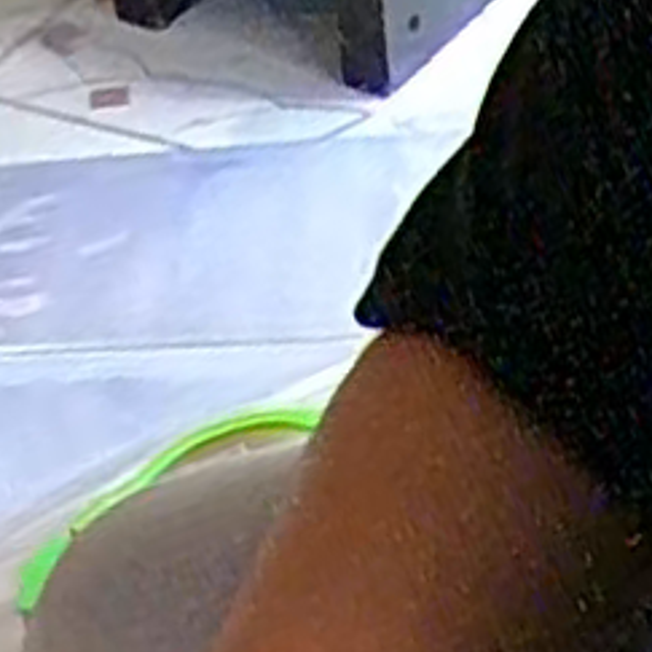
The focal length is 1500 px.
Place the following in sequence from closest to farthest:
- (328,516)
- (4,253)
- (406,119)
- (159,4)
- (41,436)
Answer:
(328,516) → (41,436) → (4,253) → (406,119) → (159,4)

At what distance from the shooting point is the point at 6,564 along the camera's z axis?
644 millimetres

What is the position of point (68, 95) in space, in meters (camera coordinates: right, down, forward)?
(-0.156, -0.140, 0.939)

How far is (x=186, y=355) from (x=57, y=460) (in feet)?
0.27

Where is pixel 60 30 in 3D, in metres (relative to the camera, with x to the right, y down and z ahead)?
(-0.168, -0.187, 0.980)

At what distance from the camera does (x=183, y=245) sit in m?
0.79

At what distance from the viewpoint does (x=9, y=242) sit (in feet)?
2.62

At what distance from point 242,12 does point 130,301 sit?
266 millimetres

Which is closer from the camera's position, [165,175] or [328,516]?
[328,516]

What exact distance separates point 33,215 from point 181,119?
0.375ft

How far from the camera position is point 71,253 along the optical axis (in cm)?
78.7

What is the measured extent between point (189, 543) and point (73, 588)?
0.03 metres

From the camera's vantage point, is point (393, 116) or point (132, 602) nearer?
point (132, 602)

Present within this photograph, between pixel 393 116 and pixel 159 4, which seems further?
pixel 159 4

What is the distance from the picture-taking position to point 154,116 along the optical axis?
89.0 centimetres

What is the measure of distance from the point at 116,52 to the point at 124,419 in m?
0.34

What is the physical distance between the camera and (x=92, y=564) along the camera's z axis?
0.39m

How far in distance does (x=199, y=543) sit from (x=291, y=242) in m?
0.43

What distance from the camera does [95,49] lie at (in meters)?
0.97

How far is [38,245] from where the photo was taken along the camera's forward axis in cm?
79.8

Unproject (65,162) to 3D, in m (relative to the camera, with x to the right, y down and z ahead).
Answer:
(-0.146, -0.092, 0.864)

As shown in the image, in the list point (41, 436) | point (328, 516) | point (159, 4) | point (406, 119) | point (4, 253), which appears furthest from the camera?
point (159, 4)

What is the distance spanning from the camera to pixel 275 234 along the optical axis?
79.6 centimetres
